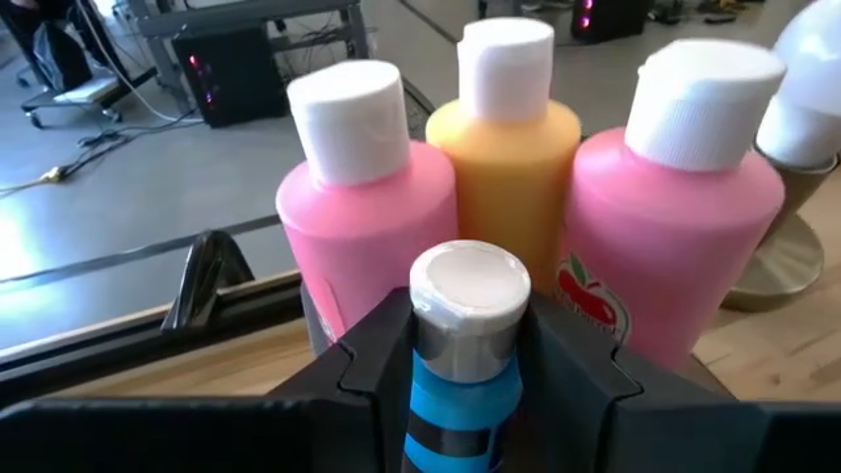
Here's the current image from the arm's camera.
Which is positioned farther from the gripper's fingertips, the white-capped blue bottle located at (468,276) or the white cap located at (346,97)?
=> white cap
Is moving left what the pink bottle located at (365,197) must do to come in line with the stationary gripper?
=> no
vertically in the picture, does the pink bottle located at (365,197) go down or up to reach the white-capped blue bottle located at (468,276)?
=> down
